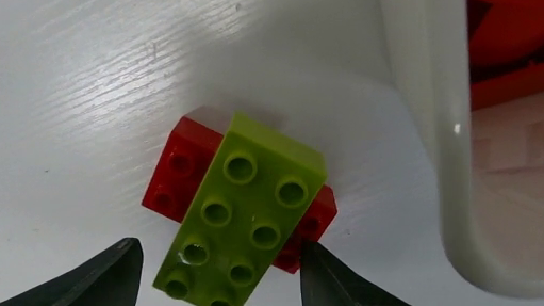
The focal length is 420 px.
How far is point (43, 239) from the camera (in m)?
0.19
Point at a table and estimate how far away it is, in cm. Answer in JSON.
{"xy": [29, 71], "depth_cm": 15.3}
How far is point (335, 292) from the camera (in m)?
0.10
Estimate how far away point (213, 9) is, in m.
0.14
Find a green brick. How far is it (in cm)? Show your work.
Position in the image: (245, 215)
Opposite edges: (193, 198), (285, 244)
Size in the image = √((285 − 193)² + (244 − 198)²) = 103 px
Physical size ≈ 3.1 cm
Distance = focal length × physical size / size in the image = 420 × 3.1 / 103 = 12.6 cm
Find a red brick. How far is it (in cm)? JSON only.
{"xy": [176, 173], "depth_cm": 13.8}
